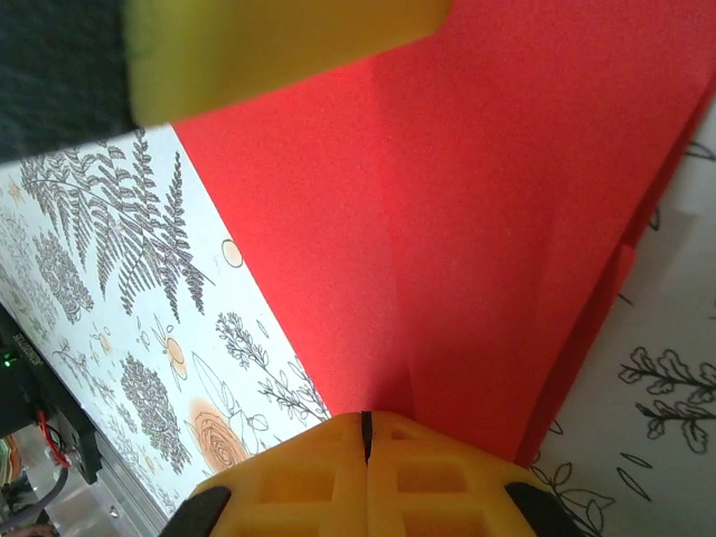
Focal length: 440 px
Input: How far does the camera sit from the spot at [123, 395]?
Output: That's 224 mm.
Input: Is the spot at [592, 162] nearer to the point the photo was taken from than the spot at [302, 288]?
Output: yes
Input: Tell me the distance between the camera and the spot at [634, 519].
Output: Roughly 67 mm.
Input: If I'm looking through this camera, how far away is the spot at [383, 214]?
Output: The camera is 75 mm from the spot at [383, 214].
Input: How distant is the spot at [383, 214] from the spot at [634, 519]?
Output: Estimated: 62 mm.
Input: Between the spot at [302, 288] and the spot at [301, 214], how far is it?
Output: I'd say 17 mm.
